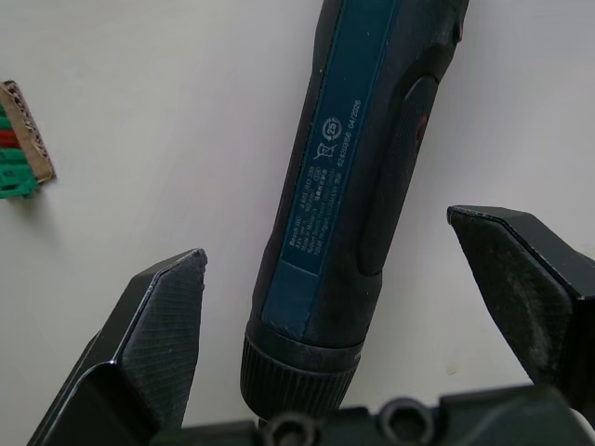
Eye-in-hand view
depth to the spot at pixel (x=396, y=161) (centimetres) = 9.1
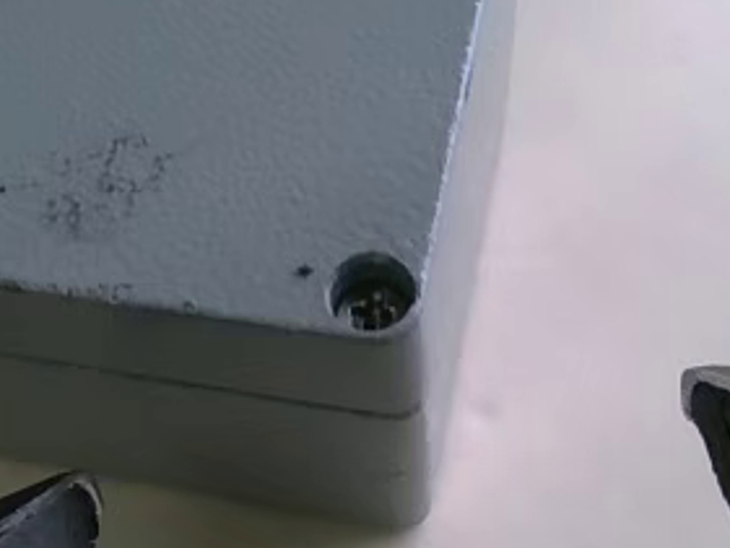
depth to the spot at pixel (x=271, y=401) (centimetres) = 11.2
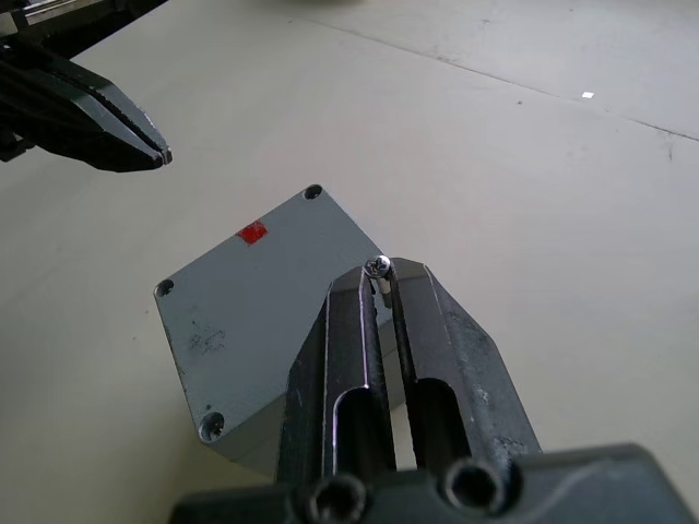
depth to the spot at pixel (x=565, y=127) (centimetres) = 23.7
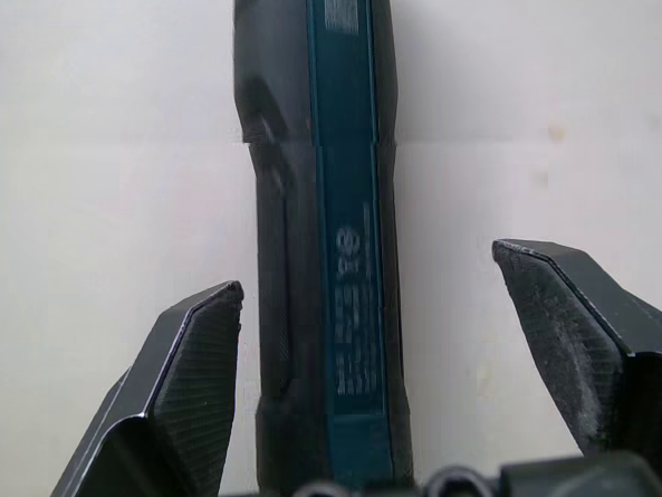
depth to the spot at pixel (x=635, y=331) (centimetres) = 6.2
